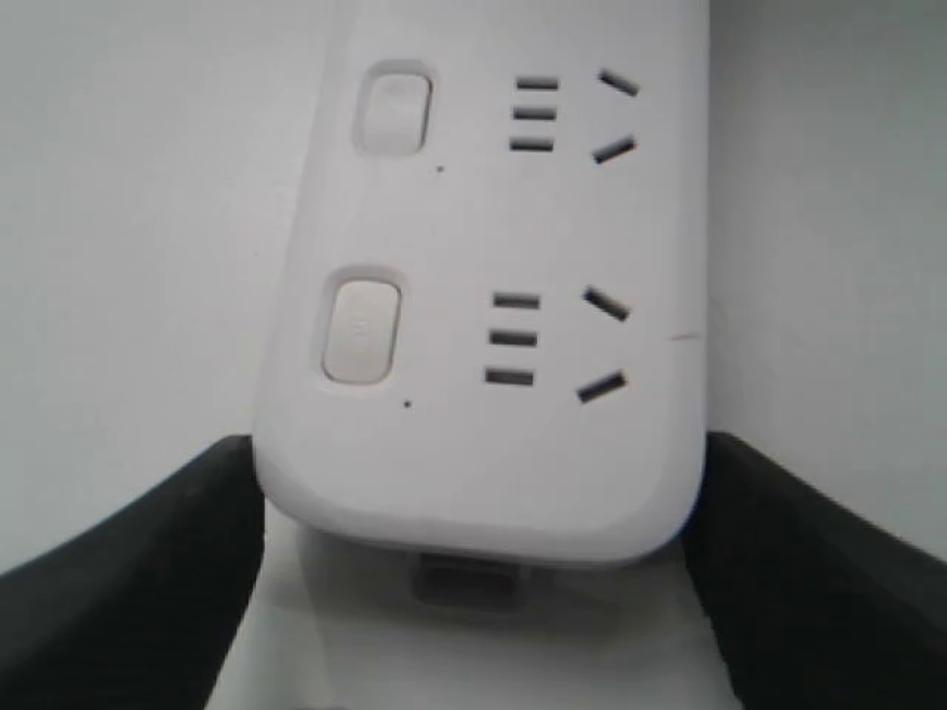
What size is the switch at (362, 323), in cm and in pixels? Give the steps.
Physical size ≈ 1.7 cm
Endpoints: (353, 383), (370, 281)
Apparent size = √((370 - 353)² + (383 - 281)²) = 103 px
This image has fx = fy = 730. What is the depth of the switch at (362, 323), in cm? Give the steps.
Depth = focal length · physical size / apparent size = 730 · 1.7 / 103 = 12.0 cm
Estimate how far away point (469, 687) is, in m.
0.13
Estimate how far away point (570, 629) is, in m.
0.13
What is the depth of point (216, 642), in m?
0.10
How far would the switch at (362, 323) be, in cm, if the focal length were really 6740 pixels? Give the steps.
Depth = focal length · physical size / apparent size = 6740 · 1.7 / 103 = 111.2 cm
